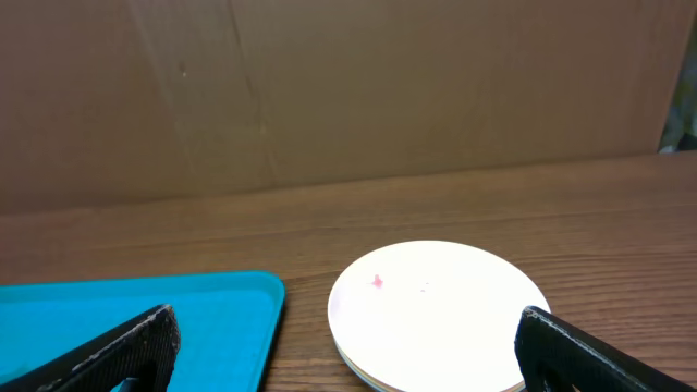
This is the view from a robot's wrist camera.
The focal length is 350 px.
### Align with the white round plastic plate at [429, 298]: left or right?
right

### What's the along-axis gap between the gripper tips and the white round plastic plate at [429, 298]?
18.9 cm

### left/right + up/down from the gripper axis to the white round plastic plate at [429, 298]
right by 7.8 cm, down by 15.5 cm

